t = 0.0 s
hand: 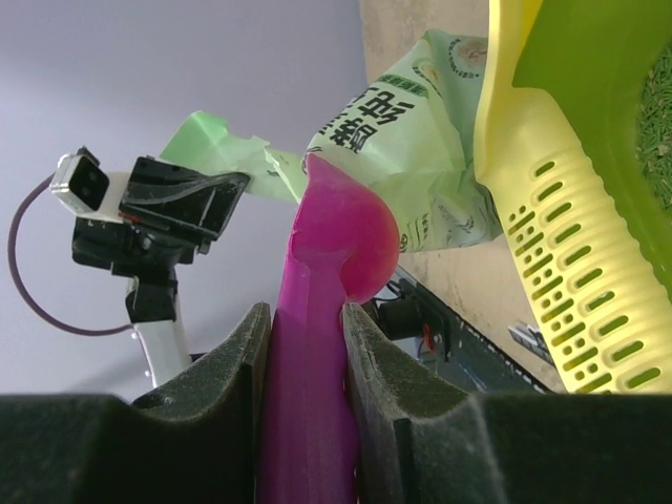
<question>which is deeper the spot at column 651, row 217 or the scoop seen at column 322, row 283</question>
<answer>the spot at column 651, row 217</answer>
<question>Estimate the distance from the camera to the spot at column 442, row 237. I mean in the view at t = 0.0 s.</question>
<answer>32.9 cm</answer>
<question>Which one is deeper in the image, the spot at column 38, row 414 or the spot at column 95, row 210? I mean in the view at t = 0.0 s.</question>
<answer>the spot at column 95, row 210</answer>
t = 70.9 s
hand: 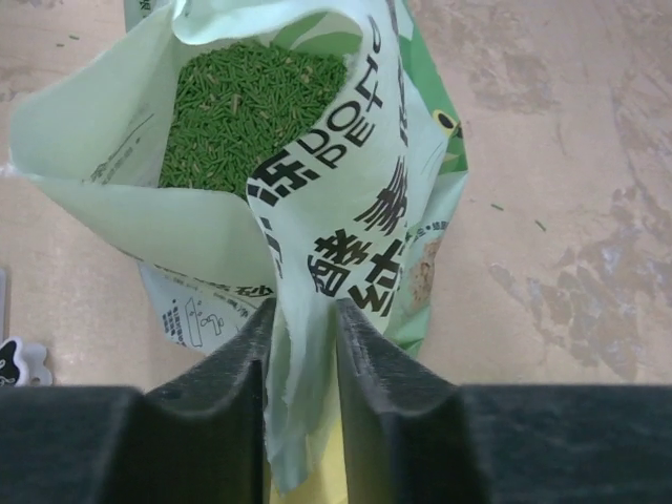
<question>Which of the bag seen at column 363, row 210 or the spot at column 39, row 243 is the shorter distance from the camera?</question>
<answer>the bag seen at column 363, row 210</answer>
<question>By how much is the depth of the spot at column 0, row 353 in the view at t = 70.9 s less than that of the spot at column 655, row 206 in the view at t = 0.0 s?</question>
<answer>3.8 cm</answer>
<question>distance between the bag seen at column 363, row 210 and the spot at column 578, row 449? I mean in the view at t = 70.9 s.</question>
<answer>9.9 cm</answer>
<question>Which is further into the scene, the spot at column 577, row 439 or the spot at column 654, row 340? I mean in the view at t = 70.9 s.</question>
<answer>the spot at column 654, row 340</answer>
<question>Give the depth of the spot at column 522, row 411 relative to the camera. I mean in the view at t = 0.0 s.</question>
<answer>3.4 cm</answer>
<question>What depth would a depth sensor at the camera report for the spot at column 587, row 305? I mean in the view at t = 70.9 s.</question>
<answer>32.4 cm</answer>
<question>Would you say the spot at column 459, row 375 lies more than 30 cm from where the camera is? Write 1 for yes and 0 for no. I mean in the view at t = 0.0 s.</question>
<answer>1</answer>
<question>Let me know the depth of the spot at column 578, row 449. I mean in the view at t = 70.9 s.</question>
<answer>3.2 cm</answer>
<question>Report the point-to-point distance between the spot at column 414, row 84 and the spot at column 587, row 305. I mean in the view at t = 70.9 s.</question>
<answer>22.4 cm</answer>
